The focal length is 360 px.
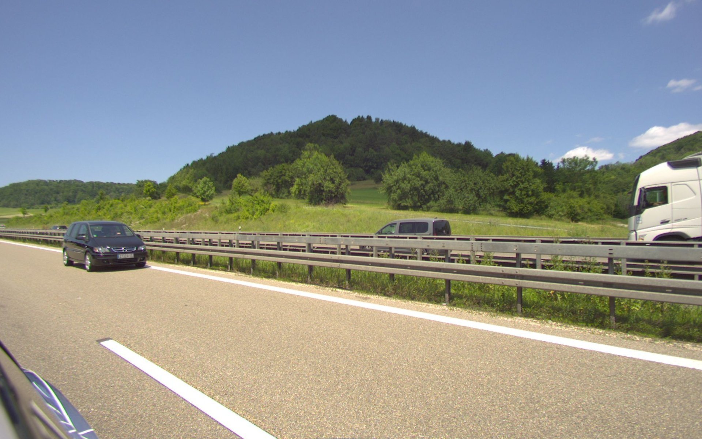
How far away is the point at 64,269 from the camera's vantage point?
12.8 meters

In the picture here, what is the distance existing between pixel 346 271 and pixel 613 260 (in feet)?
18.5

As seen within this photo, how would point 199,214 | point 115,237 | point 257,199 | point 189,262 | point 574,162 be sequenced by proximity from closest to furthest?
point 115,237, point 189,262, point 257,199, point 574,162, point 199,214

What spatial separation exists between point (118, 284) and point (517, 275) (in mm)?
9144

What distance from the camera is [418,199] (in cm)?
6709

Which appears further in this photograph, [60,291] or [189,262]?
[189,262]

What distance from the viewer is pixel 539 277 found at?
581cm

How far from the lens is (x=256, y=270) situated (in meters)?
11.5

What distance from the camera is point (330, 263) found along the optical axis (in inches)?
344

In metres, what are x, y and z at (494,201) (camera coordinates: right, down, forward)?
(26.08, -2.95, 63.68)

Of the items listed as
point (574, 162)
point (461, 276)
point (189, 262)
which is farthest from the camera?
point (574, 162)

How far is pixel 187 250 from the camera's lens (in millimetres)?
13586

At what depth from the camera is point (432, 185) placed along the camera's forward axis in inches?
2482

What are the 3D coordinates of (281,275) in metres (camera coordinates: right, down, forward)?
(-1.85, 1.61, 10.56)

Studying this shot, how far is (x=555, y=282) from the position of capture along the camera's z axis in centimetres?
559

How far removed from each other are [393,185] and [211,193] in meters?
37.9

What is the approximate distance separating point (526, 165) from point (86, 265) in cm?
6008

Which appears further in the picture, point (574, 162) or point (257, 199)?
point (574, 162)

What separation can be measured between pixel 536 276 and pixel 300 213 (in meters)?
44.9

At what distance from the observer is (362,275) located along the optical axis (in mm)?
8689

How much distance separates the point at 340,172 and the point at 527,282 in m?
65.5

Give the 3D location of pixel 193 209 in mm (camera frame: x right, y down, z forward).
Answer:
(-30359, -1738, 72754)

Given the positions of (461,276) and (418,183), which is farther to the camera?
(418,183)
